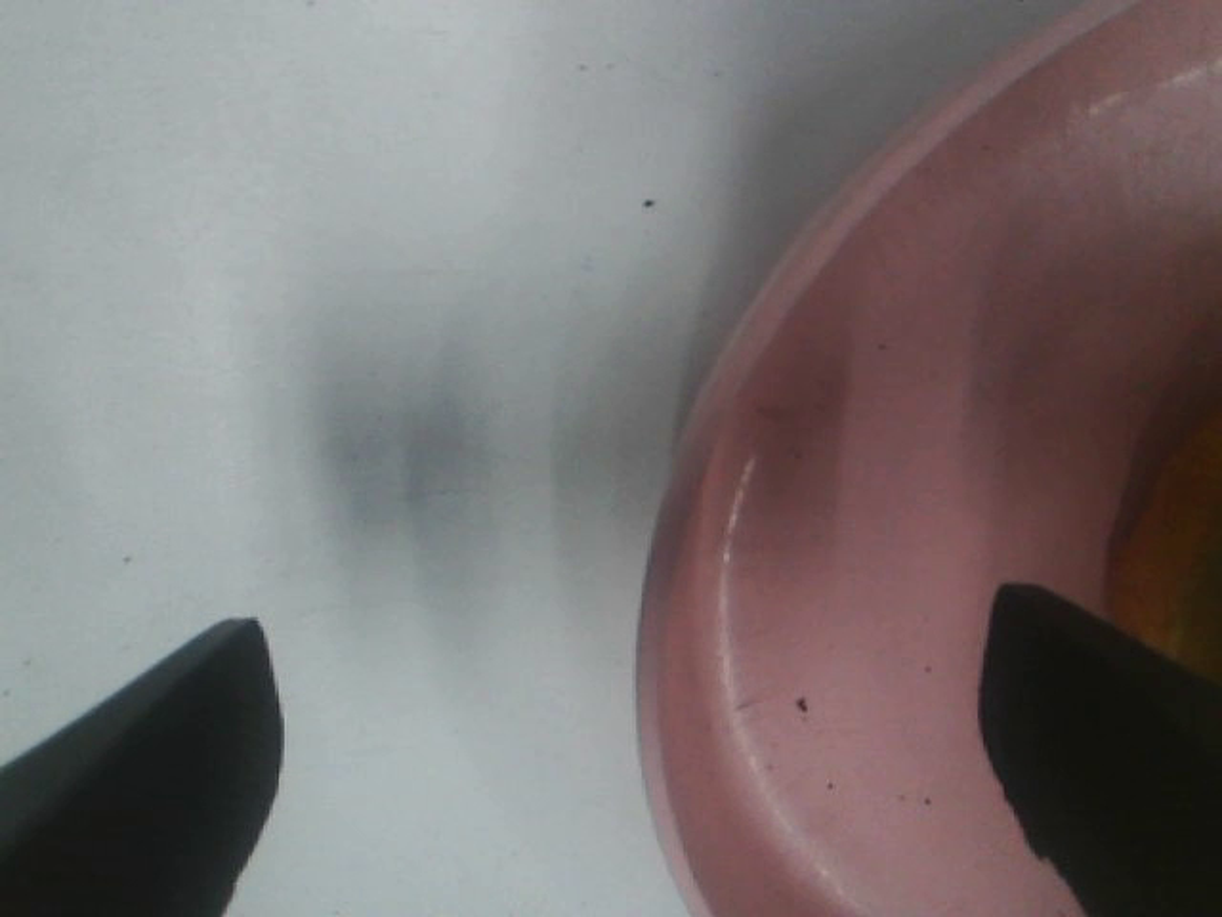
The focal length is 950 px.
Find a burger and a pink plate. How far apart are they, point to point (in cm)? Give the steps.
Burger: at (1188, 543), depth ≈ 15.5 cm
Pink plate: at (860, 575), depth ≈ 15.9 cm
Offset across the image ≈ 5.2 cm
Depth offset = 15.9 − 15.5 = 0.4 cm
Straight-line distance = √(offset across the image² + depth offset²) = √(5.2² + 0.4²) = 5.2 cm
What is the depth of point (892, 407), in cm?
15.1
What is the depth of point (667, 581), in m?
0.155
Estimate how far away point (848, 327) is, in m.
0.147
